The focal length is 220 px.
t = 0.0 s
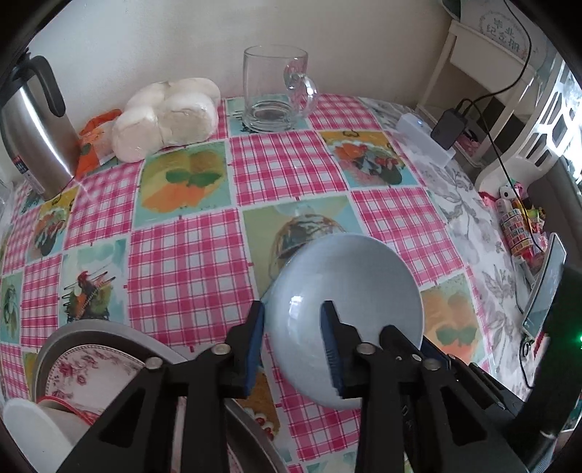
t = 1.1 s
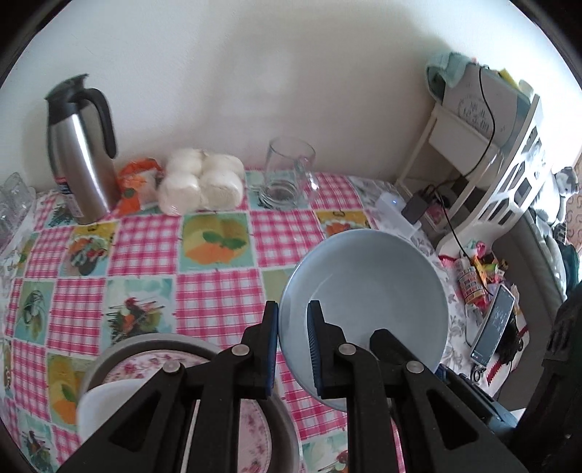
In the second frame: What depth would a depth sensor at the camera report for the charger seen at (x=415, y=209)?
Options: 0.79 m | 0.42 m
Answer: 0.42 m
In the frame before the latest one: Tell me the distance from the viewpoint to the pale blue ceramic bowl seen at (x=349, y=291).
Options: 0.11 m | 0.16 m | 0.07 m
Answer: 0.16 m
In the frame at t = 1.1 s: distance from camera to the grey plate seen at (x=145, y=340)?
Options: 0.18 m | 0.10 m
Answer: 0.18 m
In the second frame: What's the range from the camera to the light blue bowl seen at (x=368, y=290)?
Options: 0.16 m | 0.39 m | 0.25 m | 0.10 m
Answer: 0.16 m
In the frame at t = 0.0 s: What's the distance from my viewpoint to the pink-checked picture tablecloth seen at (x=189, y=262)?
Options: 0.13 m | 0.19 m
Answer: 0.19 m
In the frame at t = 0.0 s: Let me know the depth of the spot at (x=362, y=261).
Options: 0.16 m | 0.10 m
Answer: 0.16 m
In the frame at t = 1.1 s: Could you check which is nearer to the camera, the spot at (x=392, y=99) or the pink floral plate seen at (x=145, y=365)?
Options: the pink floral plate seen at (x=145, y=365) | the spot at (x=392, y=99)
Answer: the pink floral plate seen at (x=145, y=365)
